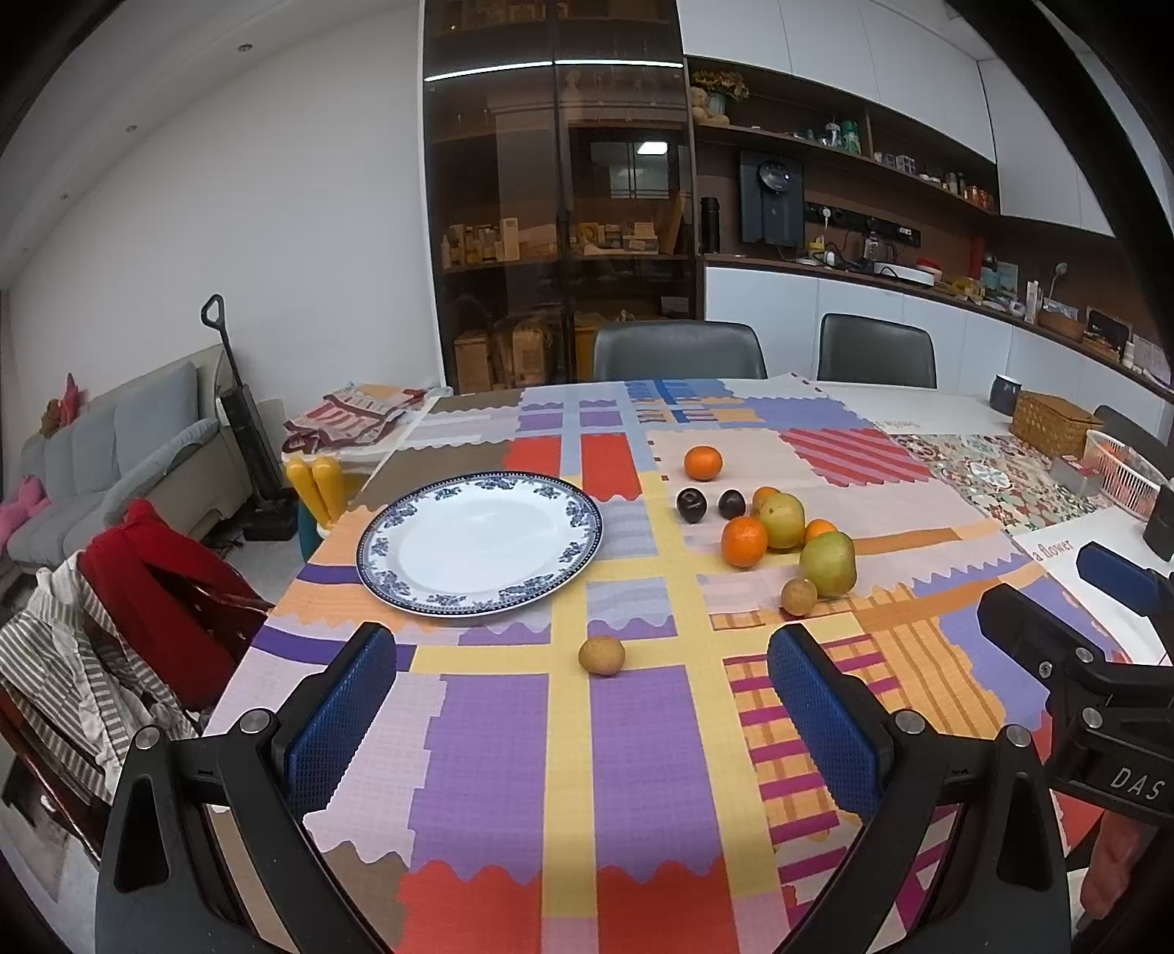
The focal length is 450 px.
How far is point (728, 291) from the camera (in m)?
1.199
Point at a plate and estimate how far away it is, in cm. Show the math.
Position in the image: (475, 544)
Edge pixels: (358, 568), (601, 519)
Size in pixels = sqrt((601 - 358)^2 + (568 - 519)^2) = 248 px
Actual size: about 21.2 cm
Depth = focal length * actual size / size in pixels = 450 * 21.2 / 248 = 38.5 cm
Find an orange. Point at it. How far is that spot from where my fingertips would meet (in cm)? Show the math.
Where the fingertips would meet: at (581, 616), depth: about 13.1 cm
Orange: at (743, 538), depth: about 32.9 cm
Ahead = object depth - fingertip depth = 32.9 - 13.1 = 19.8 cm
Right of the fingertips: about 12.4 cm
Down from the fingertips: about -0.5 cm
Straight-line distance = sqrt(ahead^2 + right^2 + down^2) = sqrt(19.8^2 + 12.4^2 + (-0.5)^2) = 23.4 cm
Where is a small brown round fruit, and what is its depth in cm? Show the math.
Position in the image: (601, 654)
Edge pixels: (578, 655), (624, 655)
Size in pixels = 624 - 578 = 46 px
Actual size: about 2.8 cm
Depth = focal length * actual size / size in pixels = 450 * 2.8 / 46 = 27.4 cm
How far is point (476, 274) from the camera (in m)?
1.316
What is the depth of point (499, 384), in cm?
153.4
